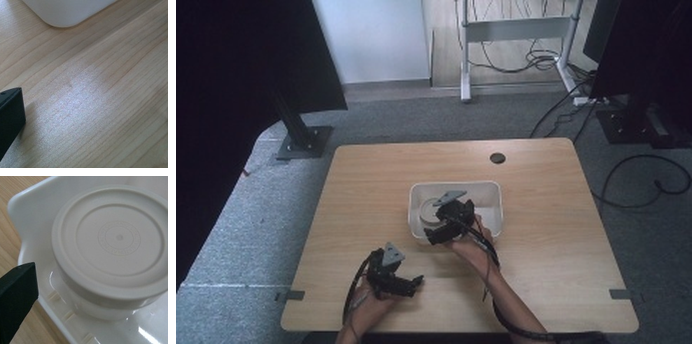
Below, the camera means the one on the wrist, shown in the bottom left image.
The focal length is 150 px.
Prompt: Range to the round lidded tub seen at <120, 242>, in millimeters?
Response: 87 millimeters

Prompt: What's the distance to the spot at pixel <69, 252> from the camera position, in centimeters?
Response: 8.2 centimeters

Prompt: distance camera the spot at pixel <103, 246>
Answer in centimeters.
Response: 8.6 centimeters

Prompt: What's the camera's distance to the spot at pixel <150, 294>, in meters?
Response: 0.067 meters

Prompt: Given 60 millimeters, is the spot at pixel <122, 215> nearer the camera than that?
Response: no

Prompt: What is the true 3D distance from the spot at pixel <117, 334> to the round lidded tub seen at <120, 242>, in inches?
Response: 3.7 inches

